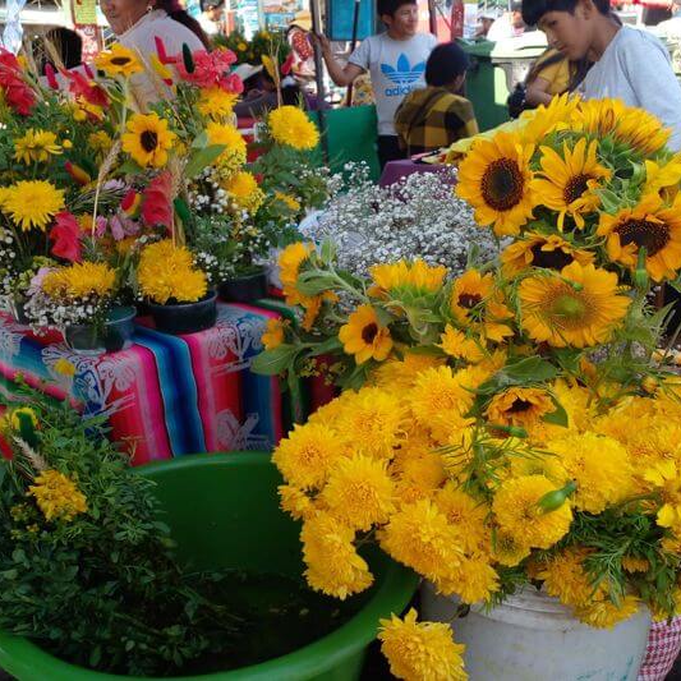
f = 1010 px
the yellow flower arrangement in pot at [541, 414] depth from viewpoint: 134 cm
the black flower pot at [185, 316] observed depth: 177 cm
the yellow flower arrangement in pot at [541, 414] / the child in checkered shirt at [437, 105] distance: 276 cm
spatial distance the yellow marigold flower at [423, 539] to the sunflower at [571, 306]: 35 cm
